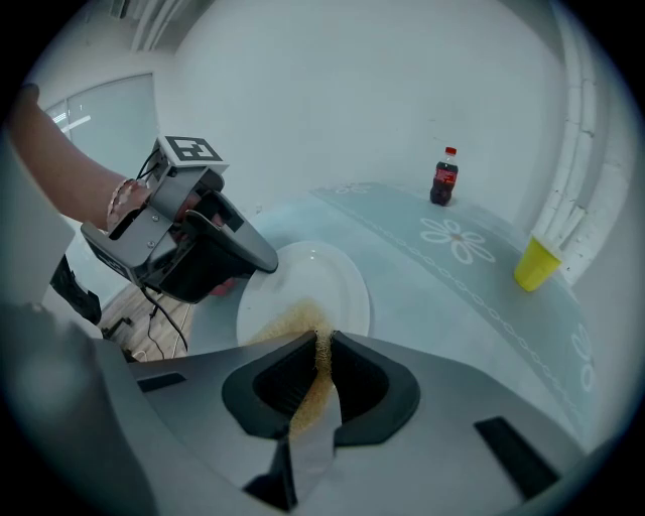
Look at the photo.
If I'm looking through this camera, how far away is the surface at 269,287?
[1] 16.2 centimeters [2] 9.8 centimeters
1
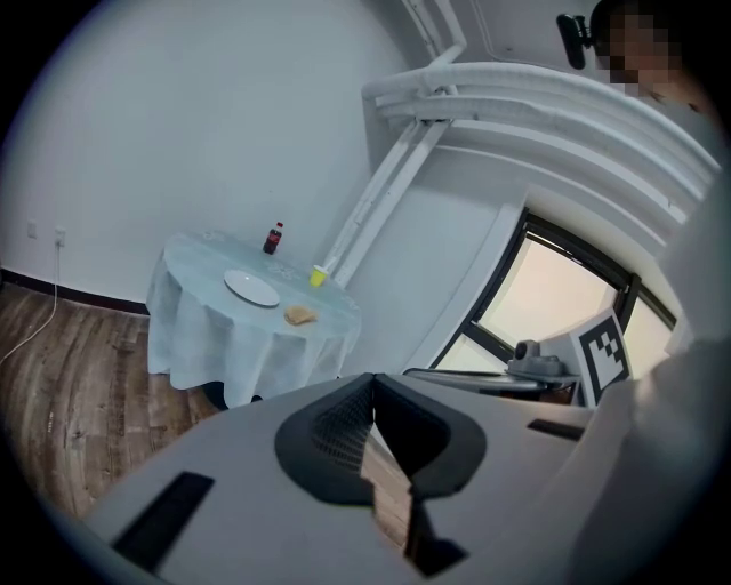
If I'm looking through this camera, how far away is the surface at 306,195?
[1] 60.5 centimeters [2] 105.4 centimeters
2
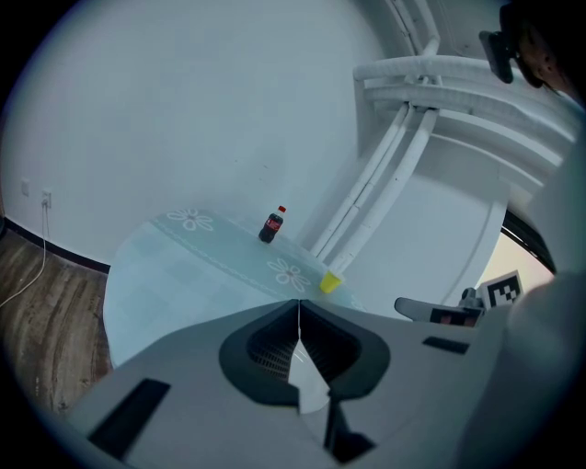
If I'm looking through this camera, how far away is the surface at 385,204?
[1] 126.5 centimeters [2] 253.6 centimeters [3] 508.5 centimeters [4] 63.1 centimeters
4
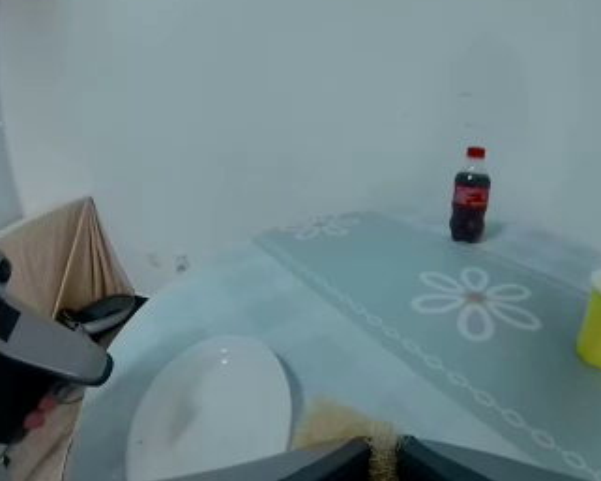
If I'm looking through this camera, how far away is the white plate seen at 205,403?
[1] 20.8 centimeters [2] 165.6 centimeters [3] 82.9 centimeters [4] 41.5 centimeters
1
